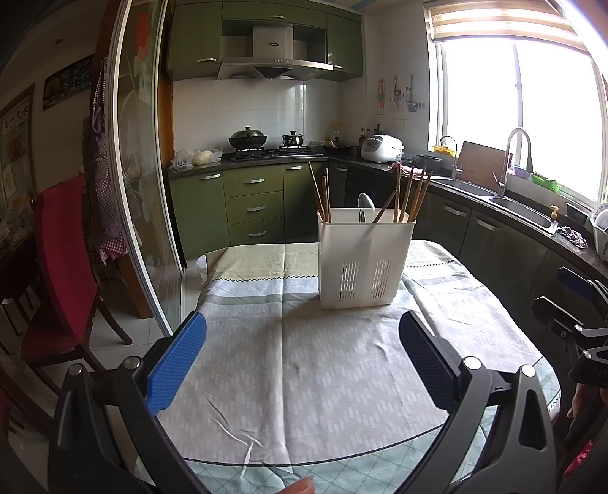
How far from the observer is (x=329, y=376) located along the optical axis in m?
0.269

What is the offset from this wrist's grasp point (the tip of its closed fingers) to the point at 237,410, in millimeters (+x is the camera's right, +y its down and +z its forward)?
(-76, 156, 90)

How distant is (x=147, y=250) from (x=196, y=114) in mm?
1534

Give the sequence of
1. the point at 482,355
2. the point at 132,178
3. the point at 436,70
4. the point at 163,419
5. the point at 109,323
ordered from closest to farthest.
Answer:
the point at 163,419 < the point at 482,355 < the point at 132,178 < the point at 109,323 < the point at 436,70

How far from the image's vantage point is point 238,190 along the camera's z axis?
167.8 cm

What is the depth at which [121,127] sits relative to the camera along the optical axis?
556mm

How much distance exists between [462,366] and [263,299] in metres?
0.373

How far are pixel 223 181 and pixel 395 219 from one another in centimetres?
150.3

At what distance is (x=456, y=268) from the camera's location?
0.480 meters

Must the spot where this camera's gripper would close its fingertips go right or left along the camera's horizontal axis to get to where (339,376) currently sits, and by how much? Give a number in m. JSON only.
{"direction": "right", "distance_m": 0.049}

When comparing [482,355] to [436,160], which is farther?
[436,160]

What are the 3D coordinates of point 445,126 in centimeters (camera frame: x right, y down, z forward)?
(111.3, -95.0, 138.0)

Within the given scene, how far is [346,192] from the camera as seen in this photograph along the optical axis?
5.595 ft

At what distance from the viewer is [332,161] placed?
177.8 cm

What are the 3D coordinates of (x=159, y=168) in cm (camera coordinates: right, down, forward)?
(-90.4, -51.3, 121.6)

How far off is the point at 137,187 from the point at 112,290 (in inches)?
49.42

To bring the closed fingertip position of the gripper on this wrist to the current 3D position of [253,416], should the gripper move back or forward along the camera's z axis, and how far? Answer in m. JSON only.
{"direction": "forward", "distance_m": 0.086}

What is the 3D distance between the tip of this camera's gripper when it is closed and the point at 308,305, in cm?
27.2

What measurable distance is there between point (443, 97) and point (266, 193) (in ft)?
5.403

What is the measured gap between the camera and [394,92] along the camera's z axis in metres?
1.583

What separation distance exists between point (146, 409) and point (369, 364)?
29.5 cm

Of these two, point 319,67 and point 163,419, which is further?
point 319,67

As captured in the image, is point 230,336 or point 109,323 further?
point 109,323

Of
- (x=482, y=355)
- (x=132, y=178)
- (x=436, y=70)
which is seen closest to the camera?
(x=482, y=355)

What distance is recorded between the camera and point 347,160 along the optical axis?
1657mm

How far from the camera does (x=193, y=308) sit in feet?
4.526

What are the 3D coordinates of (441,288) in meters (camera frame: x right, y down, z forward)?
(0.290, 0.081, 0.419)
